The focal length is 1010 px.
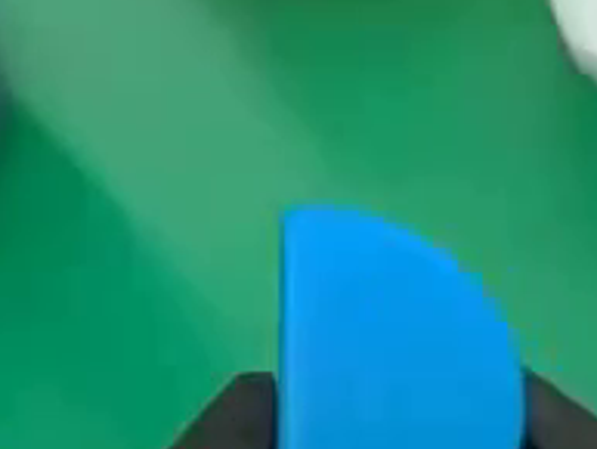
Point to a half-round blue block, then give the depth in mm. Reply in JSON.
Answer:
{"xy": [391, 416], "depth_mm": 81}

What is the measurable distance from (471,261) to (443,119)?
0.044m

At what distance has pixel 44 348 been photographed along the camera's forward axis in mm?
220

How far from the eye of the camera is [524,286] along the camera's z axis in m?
0.196

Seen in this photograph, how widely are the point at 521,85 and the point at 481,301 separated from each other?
0.499ft

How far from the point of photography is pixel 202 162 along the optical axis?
0.248 metres

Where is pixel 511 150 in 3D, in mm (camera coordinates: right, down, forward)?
(46, -16, 221)

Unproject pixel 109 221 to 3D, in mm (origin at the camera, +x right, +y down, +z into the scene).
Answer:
(-46, -1, 242)

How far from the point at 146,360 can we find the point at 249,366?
0.023 m

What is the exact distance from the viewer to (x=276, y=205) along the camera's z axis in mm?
230

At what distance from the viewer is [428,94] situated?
0.241 metres

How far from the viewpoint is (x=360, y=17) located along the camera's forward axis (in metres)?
0.270

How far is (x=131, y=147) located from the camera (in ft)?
0.851

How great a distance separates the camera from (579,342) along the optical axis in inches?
7.23
